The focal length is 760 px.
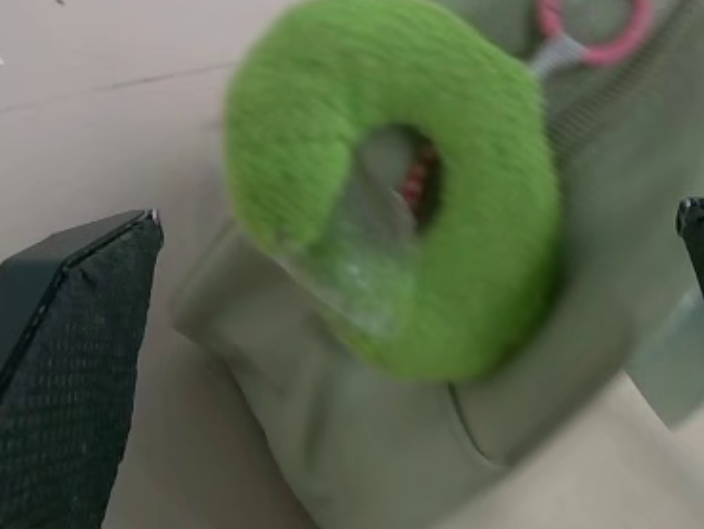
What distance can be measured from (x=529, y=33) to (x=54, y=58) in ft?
0.697

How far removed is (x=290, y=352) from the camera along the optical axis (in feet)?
0.617

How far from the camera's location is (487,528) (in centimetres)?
23.4

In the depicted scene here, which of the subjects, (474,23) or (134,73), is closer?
(474,23)

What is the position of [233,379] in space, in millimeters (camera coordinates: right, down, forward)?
(-34, 33, 223)

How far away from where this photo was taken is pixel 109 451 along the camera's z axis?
8.4 cm

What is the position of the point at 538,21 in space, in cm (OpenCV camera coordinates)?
(3.6, -4.7, 14.1)

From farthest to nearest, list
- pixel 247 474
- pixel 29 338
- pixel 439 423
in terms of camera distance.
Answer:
pixel 247 474, pixel 439 423, pixel 29 338

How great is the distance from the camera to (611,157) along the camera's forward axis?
0.143 meters

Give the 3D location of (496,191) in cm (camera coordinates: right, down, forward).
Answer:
(2.7, -1.4, 14.0)

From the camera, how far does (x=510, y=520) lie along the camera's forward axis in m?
0.241

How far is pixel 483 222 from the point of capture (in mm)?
142

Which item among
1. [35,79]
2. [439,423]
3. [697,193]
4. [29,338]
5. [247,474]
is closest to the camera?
[29,338]

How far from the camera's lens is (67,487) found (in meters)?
0.073

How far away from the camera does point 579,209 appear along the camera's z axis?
0.479ft

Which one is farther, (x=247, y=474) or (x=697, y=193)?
(x=247, y=474)

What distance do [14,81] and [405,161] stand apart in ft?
0.607

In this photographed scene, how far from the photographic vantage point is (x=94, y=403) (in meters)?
0.080

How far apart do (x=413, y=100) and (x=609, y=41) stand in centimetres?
4.1

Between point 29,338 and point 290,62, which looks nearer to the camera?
point 29,338

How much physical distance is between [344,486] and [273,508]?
0.094 ft

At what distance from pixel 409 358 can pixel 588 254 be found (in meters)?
0.040

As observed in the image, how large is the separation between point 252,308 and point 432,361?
0.189 feet
